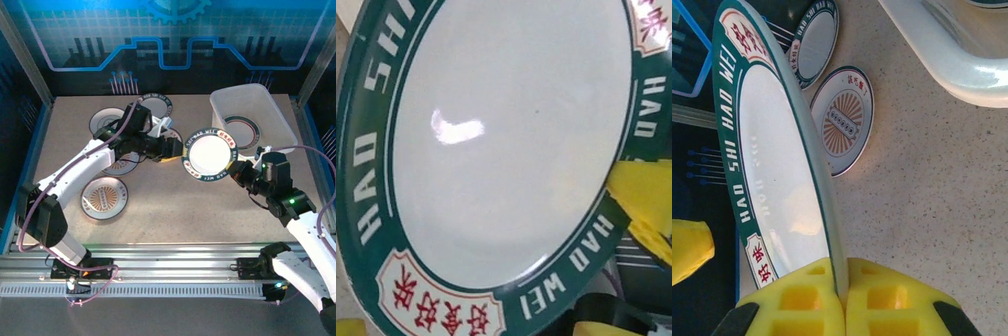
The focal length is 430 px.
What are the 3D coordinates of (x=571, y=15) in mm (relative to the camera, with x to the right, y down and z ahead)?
(25, -57, 165)

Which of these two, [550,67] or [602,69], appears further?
[602,69]

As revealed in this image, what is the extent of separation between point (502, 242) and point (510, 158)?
0.04 m

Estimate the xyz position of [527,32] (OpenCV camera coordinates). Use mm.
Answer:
(8, -47, 152)

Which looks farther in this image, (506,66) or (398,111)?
(506,66)

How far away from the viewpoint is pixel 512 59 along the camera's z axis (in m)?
0.15

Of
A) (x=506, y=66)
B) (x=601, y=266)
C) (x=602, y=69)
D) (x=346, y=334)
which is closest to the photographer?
(x=346, y=334)

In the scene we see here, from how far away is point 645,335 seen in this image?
0.44 meters

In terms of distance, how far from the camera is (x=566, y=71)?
6.95 inches

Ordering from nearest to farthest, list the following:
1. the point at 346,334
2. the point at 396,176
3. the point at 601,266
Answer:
the point at 346,334
the point at 396,176
the point at 601,266

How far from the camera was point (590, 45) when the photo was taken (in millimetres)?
180

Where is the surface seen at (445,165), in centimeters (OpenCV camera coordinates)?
(-2.0, -0.1, 14.2)

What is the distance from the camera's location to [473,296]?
0.536ft

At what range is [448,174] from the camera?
14.5 centimetres

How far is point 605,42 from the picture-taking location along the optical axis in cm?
18.4

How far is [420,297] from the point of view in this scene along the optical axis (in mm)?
138

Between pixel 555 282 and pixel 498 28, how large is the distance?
0.384ft

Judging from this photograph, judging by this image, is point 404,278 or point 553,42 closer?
point 404,278

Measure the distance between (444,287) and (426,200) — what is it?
0.115 ft

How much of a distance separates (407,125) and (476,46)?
0.115 feet

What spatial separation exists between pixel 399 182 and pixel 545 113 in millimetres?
75

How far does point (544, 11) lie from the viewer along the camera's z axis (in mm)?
154

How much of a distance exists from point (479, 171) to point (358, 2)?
0.21m
